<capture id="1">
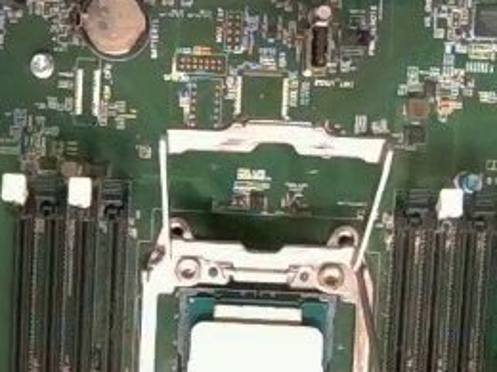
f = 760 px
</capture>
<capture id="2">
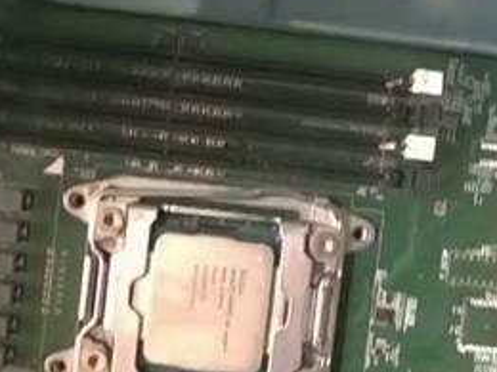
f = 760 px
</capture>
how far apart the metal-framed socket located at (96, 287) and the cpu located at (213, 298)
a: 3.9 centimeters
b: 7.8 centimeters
a
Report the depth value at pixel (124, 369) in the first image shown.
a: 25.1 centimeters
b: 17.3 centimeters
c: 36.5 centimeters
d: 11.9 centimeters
a
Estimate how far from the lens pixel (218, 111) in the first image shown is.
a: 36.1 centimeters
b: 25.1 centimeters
b
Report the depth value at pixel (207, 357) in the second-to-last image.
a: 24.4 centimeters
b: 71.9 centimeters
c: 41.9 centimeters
a
